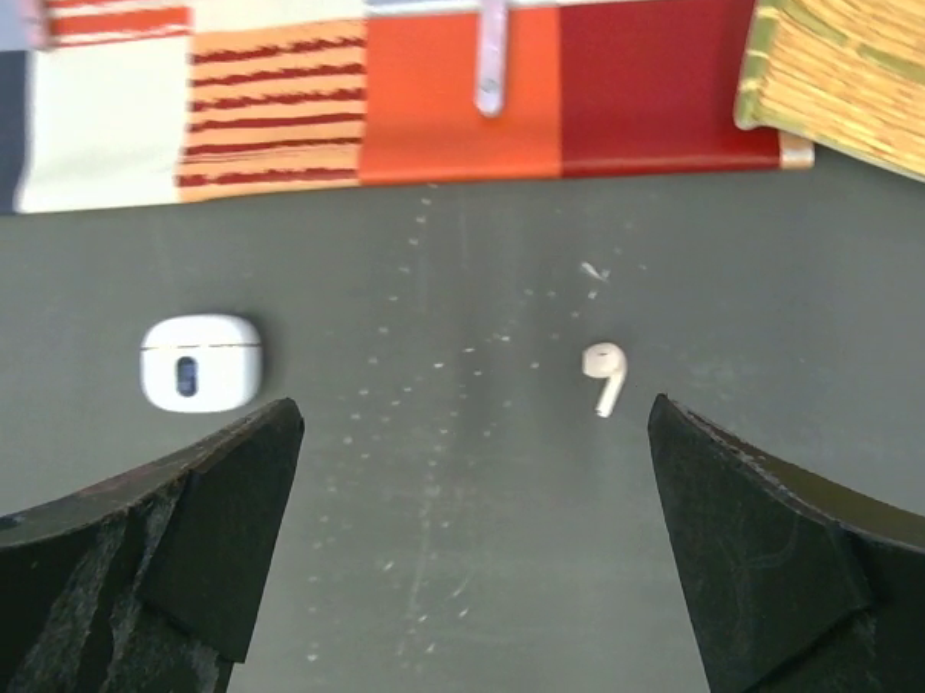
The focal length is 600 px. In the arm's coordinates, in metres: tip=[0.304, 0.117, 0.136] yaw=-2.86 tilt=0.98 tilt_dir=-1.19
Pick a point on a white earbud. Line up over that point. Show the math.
White earbud: pixel (604, 360)
Spot straight below the gripper: (517, 403)
Error right in the picture ≈ 0.038 m
Error up in the picture ≈ 0.018 m
Picture right, in the arm's axes = (cos(yaw), sin(yaw)) = (cos(-2.86), sin(-2.86)) = (-0.961, -0.278)
Picture up, in the arm's axes = (-sin(yaw), cos(yaw)) = (0.278, -0.961)
Move = error right · picture right + error up · picture up = 0.038 · (-0.961, -0.278) + 0.018 · (0.278, -0.961) = (-0.032, -0.028) m
New position = tip + move = (0.304, 0.117) + (-0.032, -0.028) = (0.272, 0.089) m
Length of the move = √((-0.032)² + (-0.028)²) = 0.043 m
Lined up before the move (within 0.02 m)? 0.043 ≥ 0.02, so no
